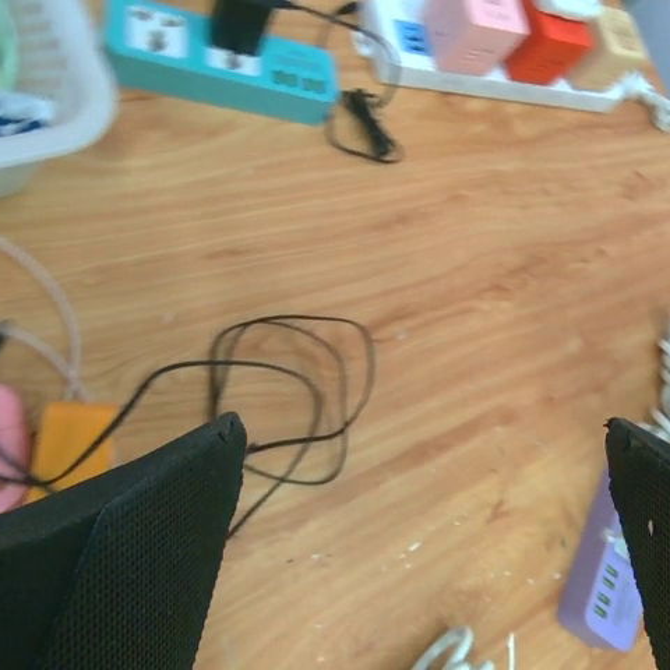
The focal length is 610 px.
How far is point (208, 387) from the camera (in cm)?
37.4
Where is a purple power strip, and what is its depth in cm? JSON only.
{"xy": [599, 613], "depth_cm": 43.4}
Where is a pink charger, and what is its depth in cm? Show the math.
Position in the image: (476, 28)
Edge pixels: (427, 37), (525, 37)
Span in the image = 525 - 427 = 98 px
Physical span ≈ 8.3 cm
Distance = focal length × physical span / span in the image = 610 × 8.3 / 98 = 51.7 cm
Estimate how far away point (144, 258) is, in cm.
37.7
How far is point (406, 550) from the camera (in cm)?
40.7
